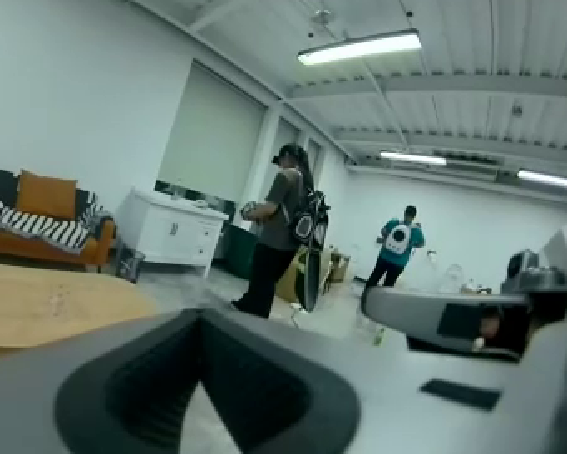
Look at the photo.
**Question:** Tell me the distance from the viewpoint to pixel 388,115. Give it in feet. A rough figure will do.
**Answer:** 13

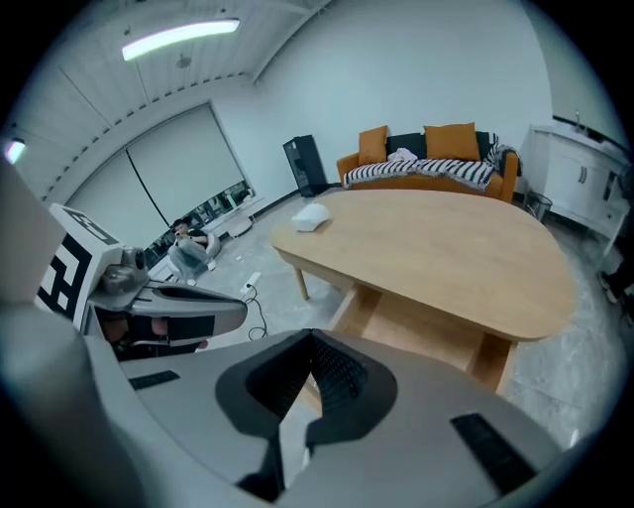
**Question:** Tell me the distance from the viewpoint to pixel 227,246. Give it in feet. A rough figure will do.
**Answer:** 7

